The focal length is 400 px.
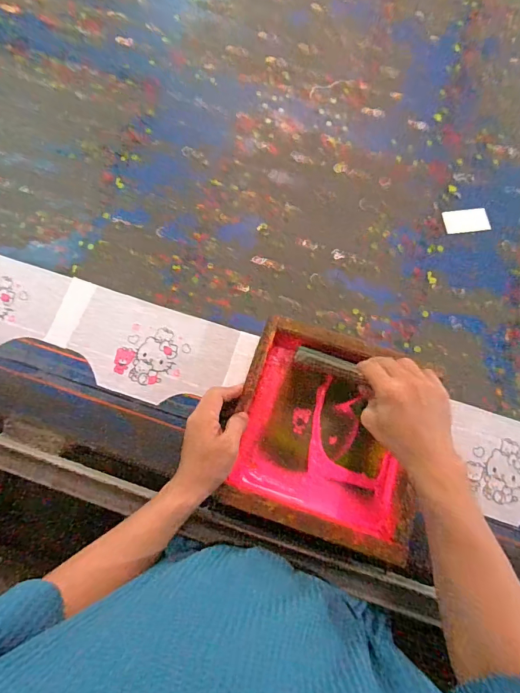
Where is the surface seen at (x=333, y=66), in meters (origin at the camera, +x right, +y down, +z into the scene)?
(0.129, -0.492, 0.694)

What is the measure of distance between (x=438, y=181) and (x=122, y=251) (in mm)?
517

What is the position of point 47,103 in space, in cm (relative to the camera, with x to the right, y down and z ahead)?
(-36.8, -42.1, 68.5)

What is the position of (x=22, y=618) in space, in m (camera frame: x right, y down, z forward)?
(-0.193, 0.221, 0.321)

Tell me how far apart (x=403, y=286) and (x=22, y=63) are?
766mm

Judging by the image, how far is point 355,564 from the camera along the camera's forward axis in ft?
1.524

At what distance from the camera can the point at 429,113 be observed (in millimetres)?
675

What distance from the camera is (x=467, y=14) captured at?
2.380ft

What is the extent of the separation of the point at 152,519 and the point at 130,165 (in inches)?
21.40

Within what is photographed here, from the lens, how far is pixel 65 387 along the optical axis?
561mm

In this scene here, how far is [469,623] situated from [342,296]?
40.6 cm

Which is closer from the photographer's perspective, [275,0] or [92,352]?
[92,352]

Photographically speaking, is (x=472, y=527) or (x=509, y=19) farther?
(x=509, y=19)

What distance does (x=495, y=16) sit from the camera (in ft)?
2.374

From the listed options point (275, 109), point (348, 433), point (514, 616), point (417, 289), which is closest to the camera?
point (514, 616)

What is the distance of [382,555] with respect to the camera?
453mm

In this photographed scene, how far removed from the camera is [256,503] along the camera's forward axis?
0.469 m

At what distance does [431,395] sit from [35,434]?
0.513 metres

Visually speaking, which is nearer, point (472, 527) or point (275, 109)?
point (472, 527)

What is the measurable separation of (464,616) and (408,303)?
0.388m

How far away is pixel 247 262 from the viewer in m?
0.604

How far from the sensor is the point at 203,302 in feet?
1.942

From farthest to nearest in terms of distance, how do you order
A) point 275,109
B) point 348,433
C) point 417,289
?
point 275,109 > point 417,289 > point 348,433
